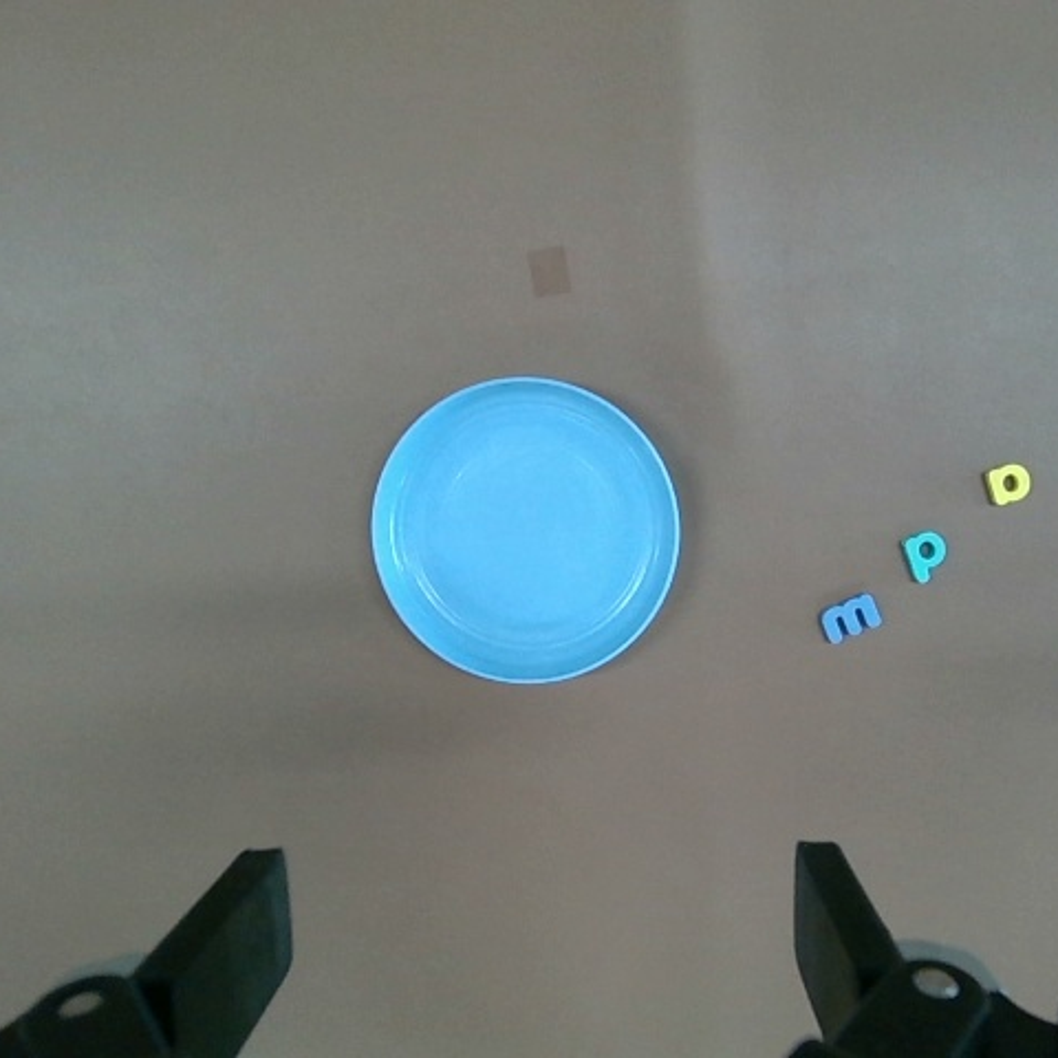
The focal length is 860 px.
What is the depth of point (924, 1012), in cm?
9.9
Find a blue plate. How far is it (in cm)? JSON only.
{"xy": [525, 530], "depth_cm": 56.3}
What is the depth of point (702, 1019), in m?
0.616
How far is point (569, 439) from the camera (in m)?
0.553
